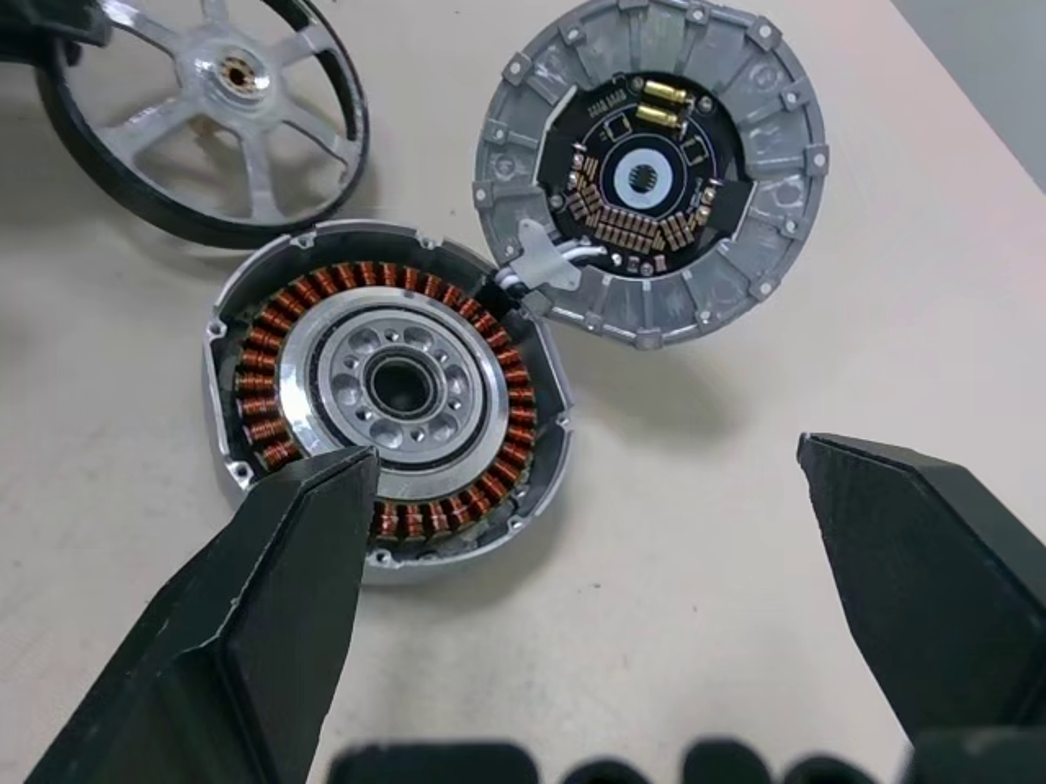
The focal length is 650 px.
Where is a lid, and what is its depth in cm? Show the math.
Location: (651, 155)
Edge pixels: (483, 128), (815, 211)
Size in the image = sqrt((815 - 483)^2 + (211 - 128)^2) = 342 px
Physical size ≈ 9.0 cm
Depth = focal length * physical size / size in the image = 650 * 9.0 / 342 = 17.1 cm
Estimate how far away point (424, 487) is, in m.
0.148
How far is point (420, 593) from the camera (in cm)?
16.1
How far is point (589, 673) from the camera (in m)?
0.172
